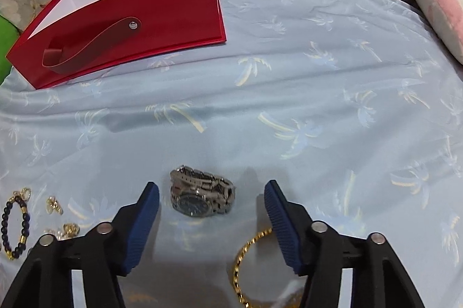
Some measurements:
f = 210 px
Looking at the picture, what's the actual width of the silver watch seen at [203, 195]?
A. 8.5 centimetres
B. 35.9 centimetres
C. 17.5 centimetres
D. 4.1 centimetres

D.

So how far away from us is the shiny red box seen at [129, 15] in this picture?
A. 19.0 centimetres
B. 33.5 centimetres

A.

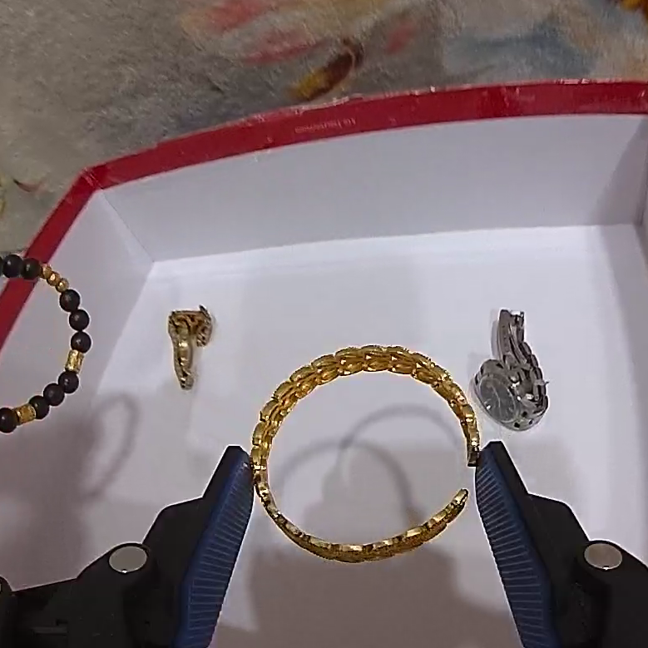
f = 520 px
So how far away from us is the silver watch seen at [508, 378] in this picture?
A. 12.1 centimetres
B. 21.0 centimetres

B.

